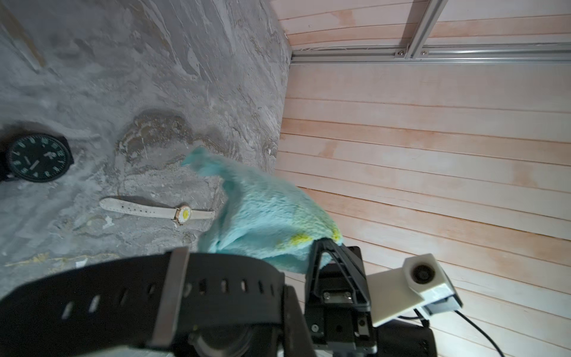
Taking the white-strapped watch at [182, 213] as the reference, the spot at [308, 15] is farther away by 20.8 cm.
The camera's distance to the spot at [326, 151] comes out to 71.6 cm.
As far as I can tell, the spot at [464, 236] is 60.6 cm from the camera.
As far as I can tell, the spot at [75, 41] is 18.3 cm from the camera.
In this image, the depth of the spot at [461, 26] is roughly 49.8 cm.
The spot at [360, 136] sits 67.6 cm from the camera.
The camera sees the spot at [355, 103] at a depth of 67.2 cm.
